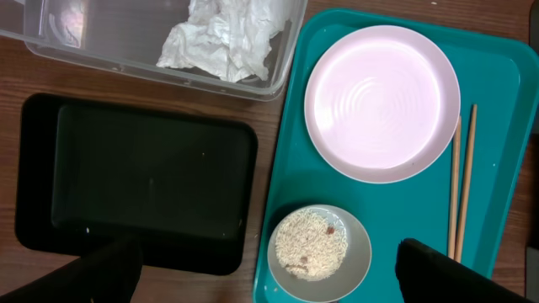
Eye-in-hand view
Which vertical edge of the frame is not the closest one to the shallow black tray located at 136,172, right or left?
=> right
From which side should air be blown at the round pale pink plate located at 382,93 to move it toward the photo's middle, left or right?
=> right
